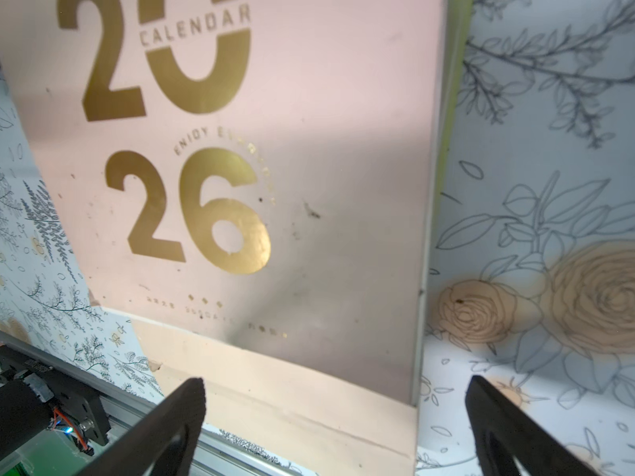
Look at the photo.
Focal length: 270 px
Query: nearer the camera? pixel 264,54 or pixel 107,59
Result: pixel 264,54
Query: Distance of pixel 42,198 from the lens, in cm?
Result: 20
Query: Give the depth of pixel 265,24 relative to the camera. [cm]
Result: 7
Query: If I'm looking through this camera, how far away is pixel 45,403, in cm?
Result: 31
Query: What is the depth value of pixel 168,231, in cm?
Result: 11
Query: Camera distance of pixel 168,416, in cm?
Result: 8
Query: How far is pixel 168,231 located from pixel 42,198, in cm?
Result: 17
